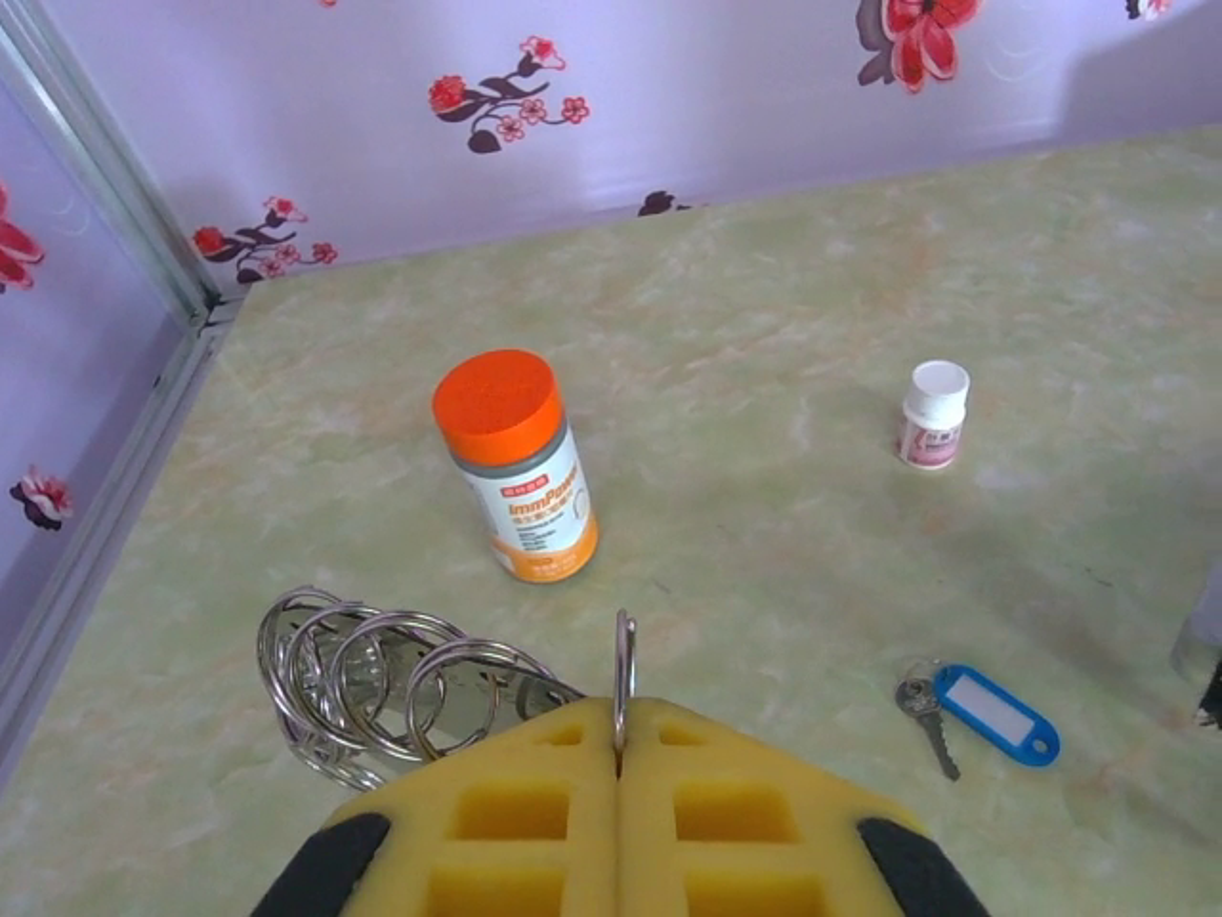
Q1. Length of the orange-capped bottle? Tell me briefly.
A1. Looks like 11.3 cm.

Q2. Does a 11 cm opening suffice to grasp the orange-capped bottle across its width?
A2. yep

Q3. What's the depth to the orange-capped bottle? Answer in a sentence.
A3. The depth is 29.7 cm.

